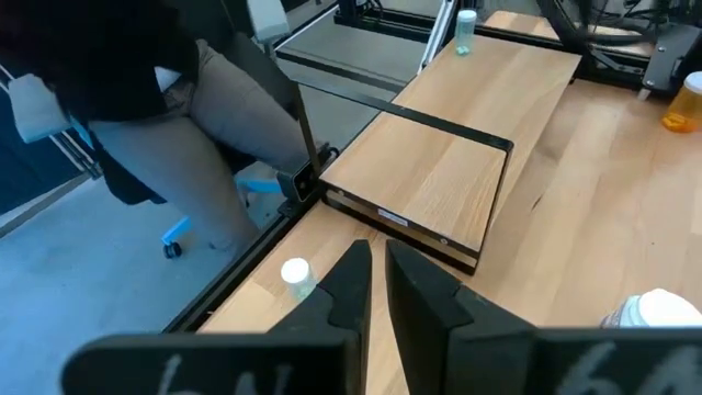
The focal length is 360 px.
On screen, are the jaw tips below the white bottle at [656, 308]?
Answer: No.
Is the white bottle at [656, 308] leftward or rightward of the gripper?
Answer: The answer is right.
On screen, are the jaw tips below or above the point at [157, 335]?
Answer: In the picture, the jaw tips are above the point at [157, 335].
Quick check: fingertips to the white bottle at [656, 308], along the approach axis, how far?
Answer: Close to 4.3 in.
